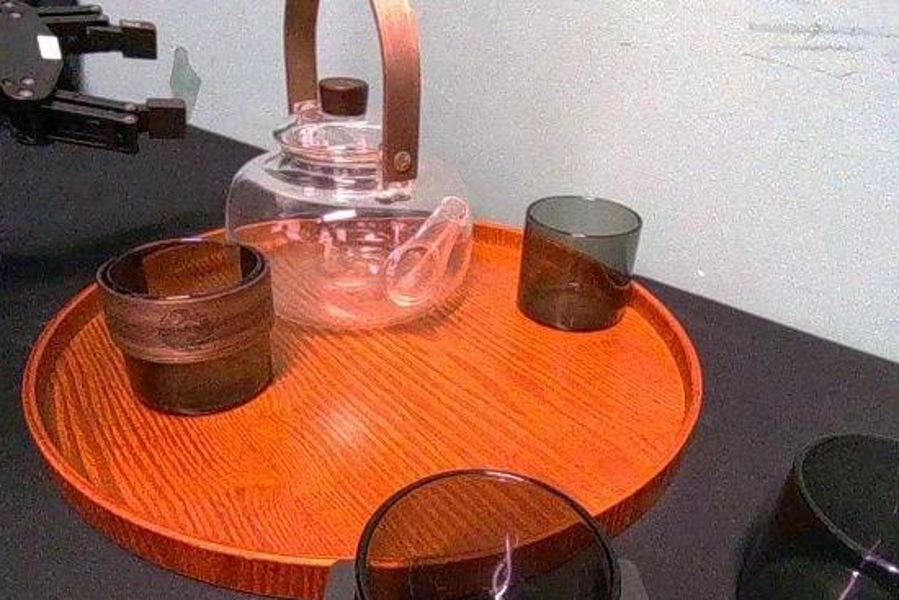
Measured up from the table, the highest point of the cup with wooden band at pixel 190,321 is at 6.3 centimeters.
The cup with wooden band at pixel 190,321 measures 6.6 centimeters across.
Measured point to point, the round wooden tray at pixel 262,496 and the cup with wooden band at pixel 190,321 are 7.7 centimeters apart.
